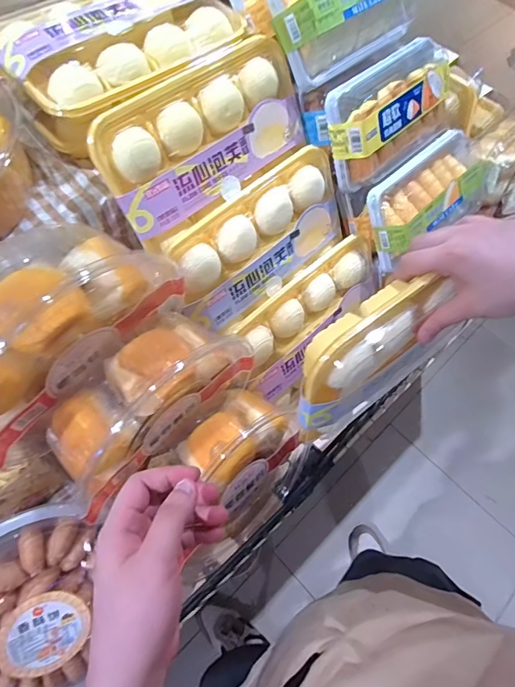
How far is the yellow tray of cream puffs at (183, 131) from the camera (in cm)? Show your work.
Edge pixels: (111, 192), (293, 84)
True size ~ 25.2 cm
Size in pixels = sqrt((293 - 111)**2 + (192 - 84)**2) = 212 px
Focal length ~ 420 px
Distance = focal length * true size / size in pixels = 420 * 25.2 / 212 = 49.9 cm
